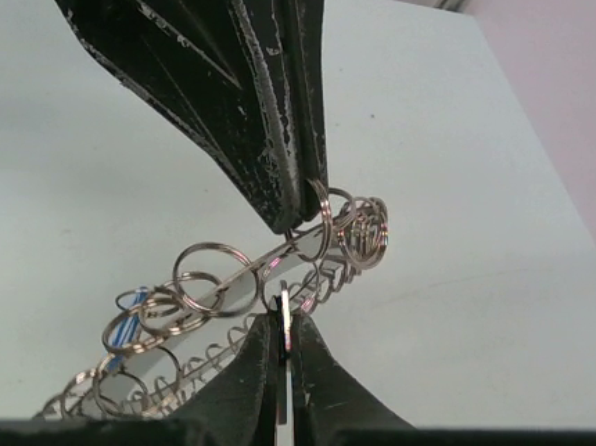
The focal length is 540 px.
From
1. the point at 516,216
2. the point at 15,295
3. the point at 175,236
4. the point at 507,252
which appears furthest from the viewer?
the point at 516,216

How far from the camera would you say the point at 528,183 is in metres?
0.68

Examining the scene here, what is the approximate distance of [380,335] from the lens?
474 mm

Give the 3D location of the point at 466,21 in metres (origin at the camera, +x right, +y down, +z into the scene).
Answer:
(0.250, -0.298, 0.829)

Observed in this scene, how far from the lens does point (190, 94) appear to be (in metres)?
0.15

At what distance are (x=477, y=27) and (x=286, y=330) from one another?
81.8 centimetres

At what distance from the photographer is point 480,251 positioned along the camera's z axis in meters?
0.58

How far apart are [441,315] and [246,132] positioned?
419mm

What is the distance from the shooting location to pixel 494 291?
557 millimetres

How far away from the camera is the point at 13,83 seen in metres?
0.47

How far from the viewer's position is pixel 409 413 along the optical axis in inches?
17.45

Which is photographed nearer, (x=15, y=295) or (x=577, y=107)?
(x=15, y=295)

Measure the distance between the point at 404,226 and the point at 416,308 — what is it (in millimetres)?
92

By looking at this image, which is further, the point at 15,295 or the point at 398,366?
the point at 398,366

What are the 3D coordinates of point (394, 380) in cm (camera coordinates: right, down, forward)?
(8.2, 13.5, 45.6)

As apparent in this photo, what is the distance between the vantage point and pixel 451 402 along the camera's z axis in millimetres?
466

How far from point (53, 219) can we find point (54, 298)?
0.07m
